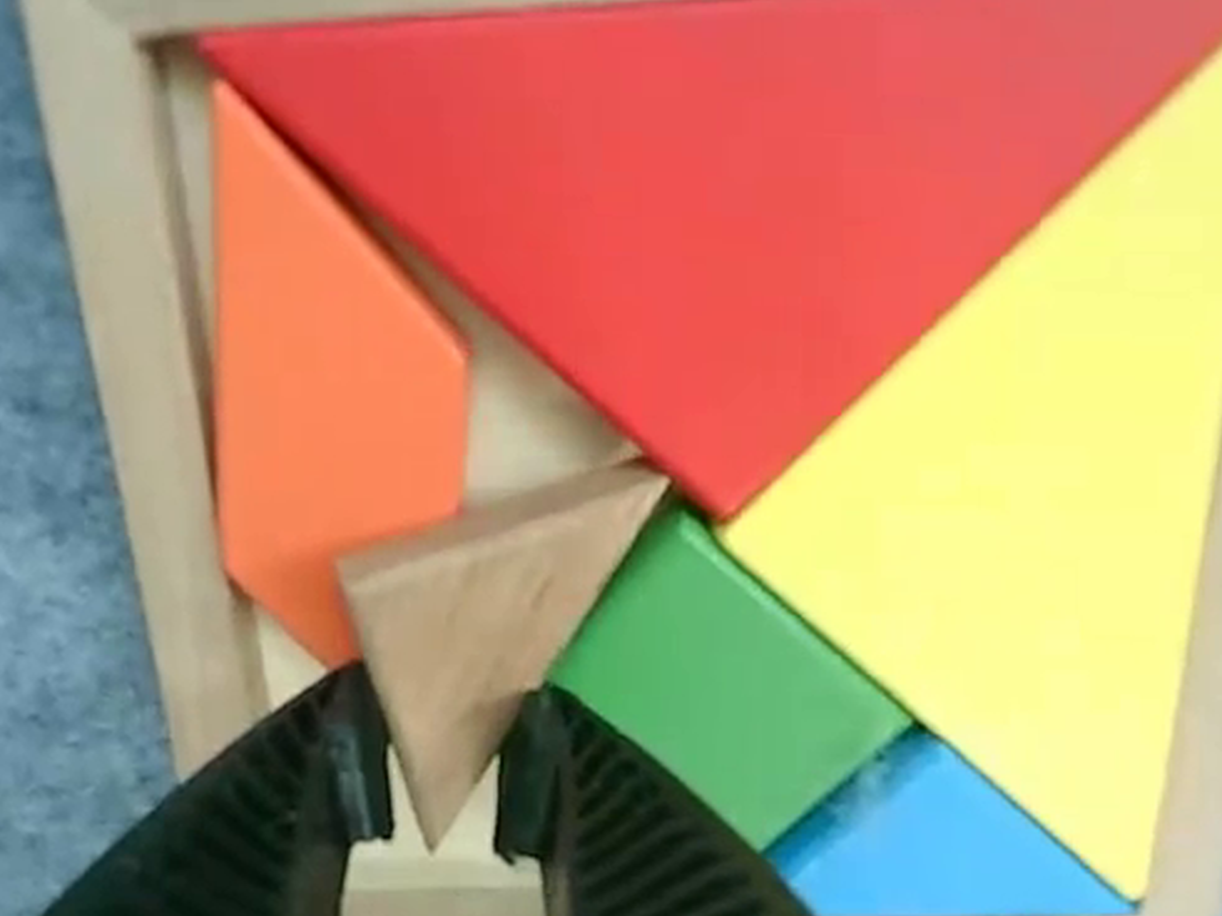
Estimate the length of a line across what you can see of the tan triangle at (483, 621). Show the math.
Real size ≈ 2.3 cm
Edge pixels: (370, 548), (550, 664)
Size in pixels = √((550 - 370)² + (664 - 548)²) = 214 px
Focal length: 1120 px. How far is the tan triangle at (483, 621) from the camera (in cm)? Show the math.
Depth = focal length × real size / size in pixels = 1120 × 2.3 / 214 = 12.0 cm
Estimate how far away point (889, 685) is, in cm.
12.3
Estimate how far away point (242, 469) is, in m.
0.12
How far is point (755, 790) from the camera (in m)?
0.13
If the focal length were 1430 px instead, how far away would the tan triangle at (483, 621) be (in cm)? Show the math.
Depth = focal length × real size / size in pixels = 1430 × 2.3 / 214 = 15.4 cm
